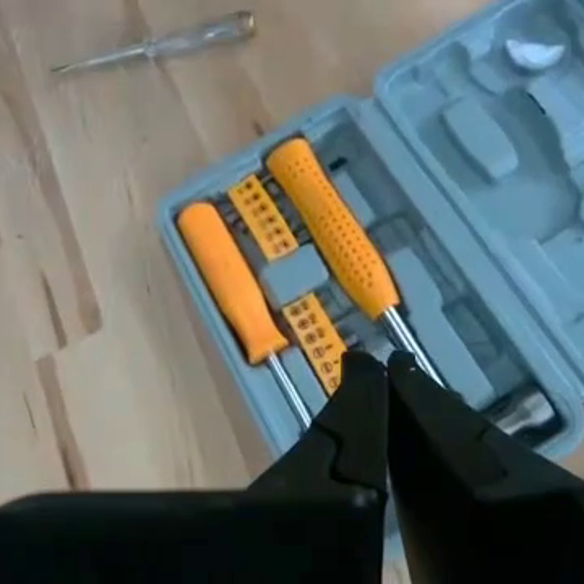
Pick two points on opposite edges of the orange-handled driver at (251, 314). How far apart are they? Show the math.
Actual span ≈ 1.9 cm
Edges: (231, 325), (267, 306)
Span in pixels = √((267 − 231)² + (325 − 306)²) = 41 px
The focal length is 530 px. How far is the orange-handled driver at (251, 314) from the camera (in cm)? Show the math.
Depth = focal length × actual span / span in pixels = 530 × 1.9 / 41 = 24.6 cm
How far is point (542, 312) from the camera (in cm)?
22.3
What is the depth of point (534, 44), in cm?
26.9
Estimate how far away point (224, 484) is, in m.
0.25
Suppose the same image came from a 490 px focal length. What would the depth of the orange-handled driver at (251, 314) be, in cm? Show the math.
Depth = focal length × actual span / span in pixels = 490 × 1.9 / 41 = 22.7 cm
